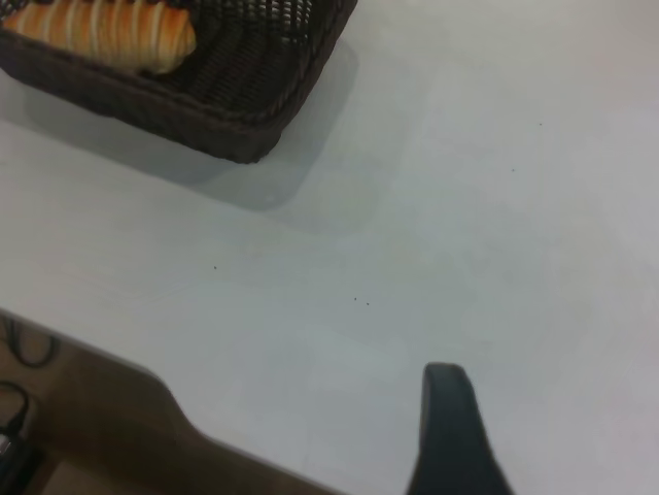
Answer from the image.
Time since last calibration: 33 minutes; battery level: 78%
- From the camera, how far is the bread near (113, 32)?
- About 47.7 cm
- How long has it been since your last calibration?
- It has been 33 minutes since my last calibration.
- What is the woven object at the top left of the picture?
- A basket
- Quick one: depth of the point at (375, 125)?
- About 53.6 cm
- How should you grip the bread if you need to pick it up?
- Close the gripper gently around its middle so that it isn't squashed.
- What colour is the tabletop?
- The tabletop is white.
